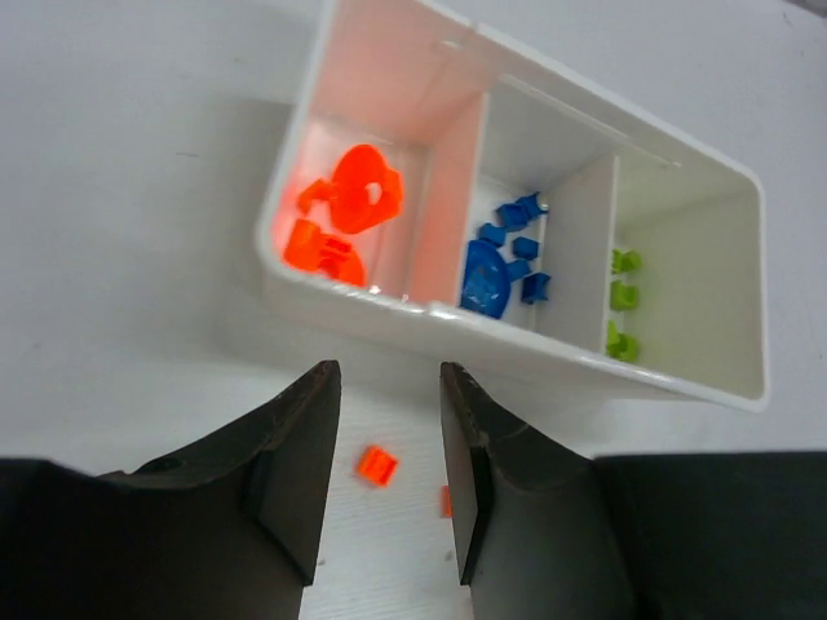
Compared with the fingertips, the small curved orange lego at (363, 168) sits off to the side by 21mm to the left.
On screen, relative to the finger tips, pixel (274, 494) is lower.
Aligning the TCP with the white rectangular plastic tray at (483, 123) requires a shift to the right.
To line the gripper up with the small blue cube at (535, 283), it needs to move 79mm to the right.
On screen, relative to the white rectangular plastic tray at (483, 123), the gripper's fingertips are lower.
